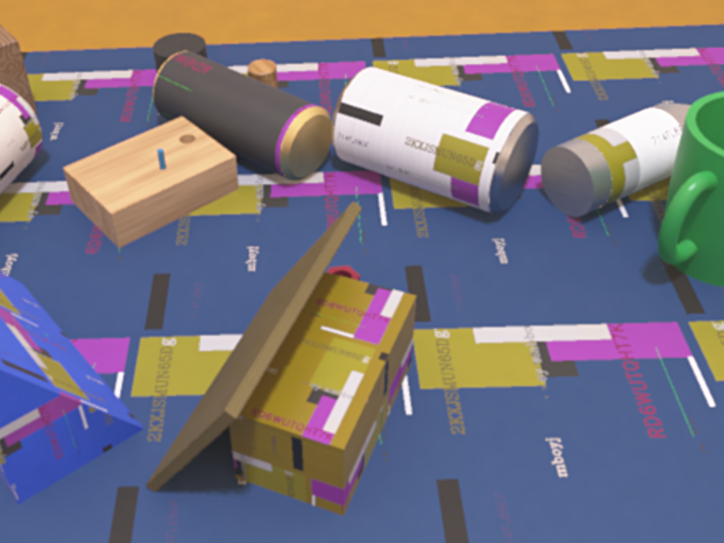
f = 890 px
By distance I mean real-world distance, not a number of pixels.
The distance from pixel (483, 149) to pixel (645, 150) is 107 millimetres.
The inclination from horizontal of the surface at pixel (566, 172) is 90 degrees.
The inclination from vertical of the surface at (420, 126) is 45 degrees.
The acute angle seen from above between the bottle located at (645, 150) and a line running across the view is 33 degrees.
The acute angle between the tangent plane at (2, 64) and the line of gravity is 0 degrees.
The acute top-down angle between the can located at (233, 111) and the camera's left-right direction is 38 degrees.
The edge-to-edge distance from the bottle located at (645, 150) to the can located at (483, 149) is 6 millimetres.
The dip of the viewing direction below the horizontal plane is 42 degrees.
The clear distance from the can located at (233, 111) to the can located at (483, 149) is 5 millimetres.
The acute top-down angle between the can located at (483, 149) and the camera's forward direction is 59 degrees.
